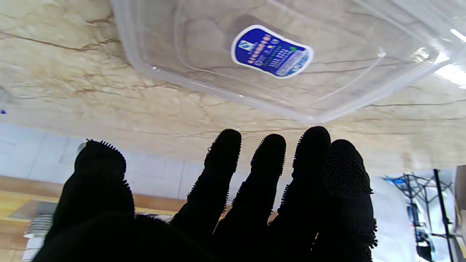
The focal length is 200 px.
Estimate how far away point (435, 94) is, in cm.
16.8
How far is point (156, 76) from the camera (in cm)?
20.1
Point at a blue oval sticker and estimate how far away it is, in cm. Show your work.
Pixel: (272, 52)
Opposite edges: (234, 38), (305, 68)
Size in pixels = sqrt((305 - 234)**2 + (68 - 38)**2) = 77 px
Actual size ~ 6.2 cm
Depth = focal length * actual size / size in pixels = 200 * 6.2 / 77 = 16.1 cm
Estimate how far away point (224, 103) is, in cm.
23.3
